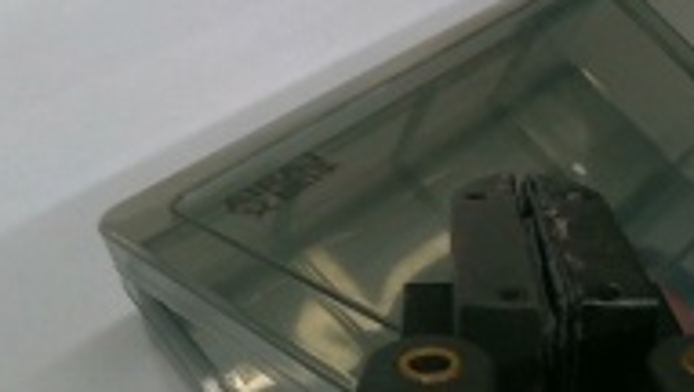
### Which is at a greater distance from the camera, the lid at 615,107 or the spot at 579,215?
the lid at 615,107

### Which is further into the scene, the spot at 325,9 or the spot at 12,74?
the spot at 325,9

### Who is nearer to the camera, the spot at 499,390 or the spot at 194,103?
the spot at 499,390

### Figure out whether the spot at 34,350 or the spot at 495,382 is nearer the camera.
the spot at 495,382

### How far does the spot at 325,9 sit from the spot at 194,103?
approx. 0.065 m

### How far do you reckon the lid at 615,107 is from the spot at 579,215?
approx. 0.208 m

